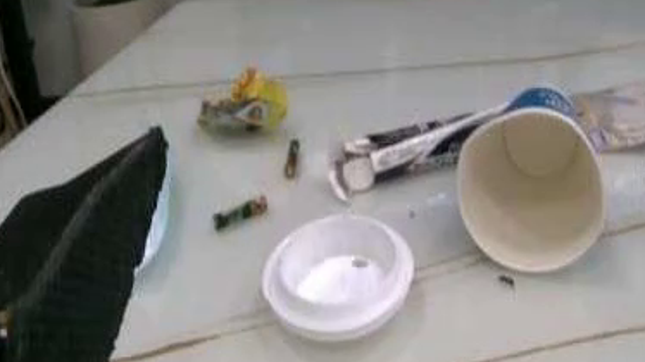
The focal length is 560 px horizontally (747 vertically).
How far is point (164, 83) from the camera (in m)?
0.68
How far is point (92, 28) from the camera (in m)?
2.30
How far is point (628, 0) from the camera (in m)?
0.83
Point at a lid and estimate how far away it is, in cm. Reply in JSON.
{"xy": [338, 278], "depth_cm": 36.1}
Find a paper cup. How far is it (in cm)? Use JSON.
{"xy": [530, 174], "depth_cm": 36.4}
